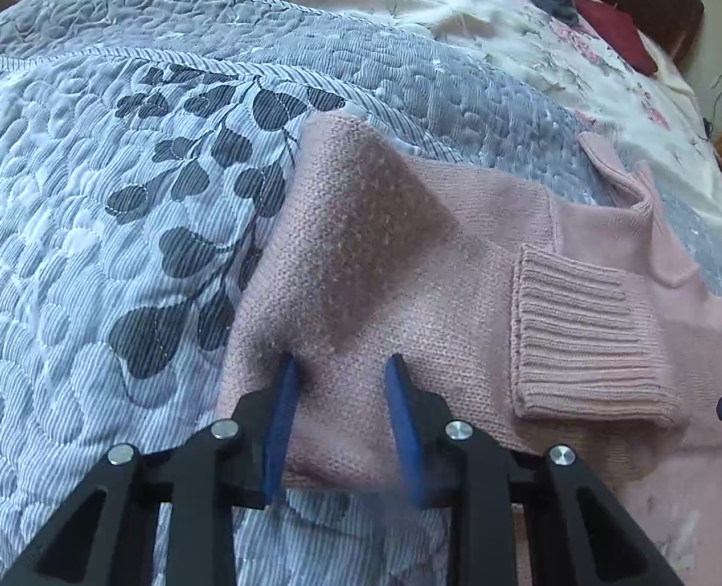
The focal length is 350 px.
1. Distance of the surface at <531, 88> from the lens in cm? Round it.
Approximately 28 centimeters.
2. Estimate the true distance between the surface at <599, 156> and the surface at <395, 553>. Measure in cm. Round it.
Around 35 centimeters, point to point.
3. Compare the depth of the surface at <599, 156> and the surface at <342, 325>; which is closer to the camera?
The surface at <342, 325> is closest.
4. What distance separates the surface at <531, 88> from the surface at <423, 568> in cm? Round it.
38 centimeters or so.
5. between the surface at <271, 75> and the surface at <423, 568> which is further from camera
Looks like the surface at <271, 75>.
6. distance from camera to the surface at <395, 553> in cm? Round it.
Maybe 10 centimeters.
